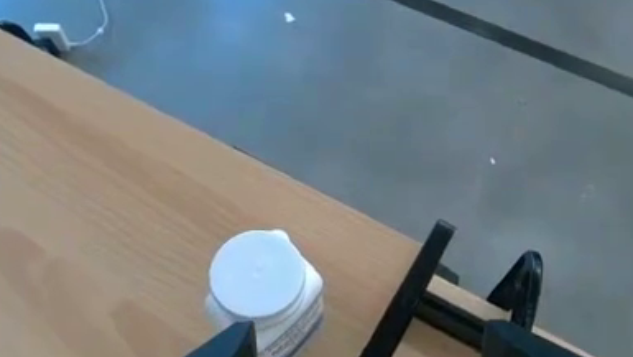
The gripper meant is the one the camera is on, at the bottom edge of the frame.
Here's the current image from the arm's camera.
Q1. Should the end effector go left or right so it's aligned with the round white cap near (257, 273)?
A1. left

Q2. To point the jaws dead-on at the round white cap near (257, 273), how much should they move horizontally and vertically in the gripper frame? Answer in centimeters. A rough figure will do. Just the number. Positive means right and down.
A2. -4, 3

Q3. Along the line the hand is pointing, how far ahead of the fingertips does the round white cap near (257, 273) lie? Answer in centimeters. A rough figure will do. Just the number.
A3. 11

